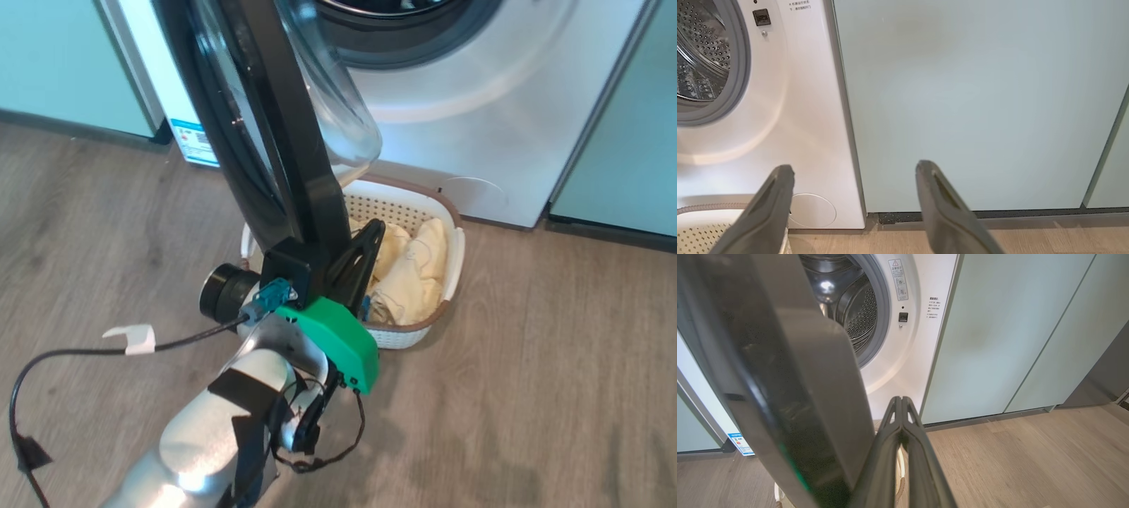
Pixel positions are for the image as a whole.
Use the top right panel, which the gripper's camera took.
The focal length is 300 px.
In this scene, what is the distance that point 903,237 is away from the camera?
674 millimetres

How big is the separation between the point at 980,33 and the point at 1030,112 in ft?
0.51

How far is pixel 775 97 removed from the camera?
0.48 meters

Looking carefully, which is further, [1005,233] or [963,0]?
[1005,233]

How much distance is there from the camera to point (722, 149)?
53.8 cm

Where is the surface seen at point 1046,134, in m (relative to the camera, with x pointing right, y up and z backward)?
(0.232, -0.012, -0.525)

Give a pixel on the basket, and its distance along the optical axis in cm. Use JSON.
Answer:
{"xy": [712, 207], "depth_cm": 56.2}

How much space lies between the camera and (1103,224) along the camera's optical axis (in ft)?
2.28

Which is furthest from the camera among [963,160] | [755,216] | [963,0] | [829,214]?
[829,214]

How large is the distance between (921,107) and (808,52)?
195 millimetres

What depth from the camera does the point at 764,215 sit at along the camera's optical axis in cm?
8.4

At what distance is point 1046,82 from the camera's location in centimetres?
47.2

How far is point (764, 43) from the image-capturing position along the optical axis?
0.44 m

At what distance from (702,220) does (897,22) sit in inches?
21.74

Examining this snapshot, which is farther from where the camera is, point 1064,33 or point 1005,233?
point 1005,233

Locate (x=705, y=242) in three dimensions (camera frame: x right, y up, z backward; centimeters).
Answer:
(-42.6, -25.1, -58.7)

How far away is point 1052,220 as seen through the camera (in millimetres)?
705

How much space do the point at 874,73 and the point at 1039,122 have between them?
0.893ft
